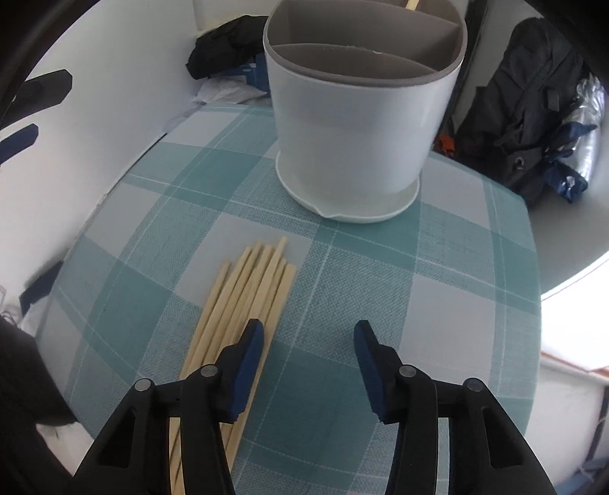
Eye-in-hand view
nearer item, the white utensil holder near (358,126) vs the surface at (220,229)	the white utensil holder near (358,126)
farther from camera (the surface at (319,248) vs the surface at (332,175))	the surface at (319,248)
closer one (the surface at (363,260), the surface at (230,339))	the surface at (230,339)
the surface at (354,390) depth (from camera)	11.3 centimetres
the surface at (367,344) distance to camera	9.5 centimetres
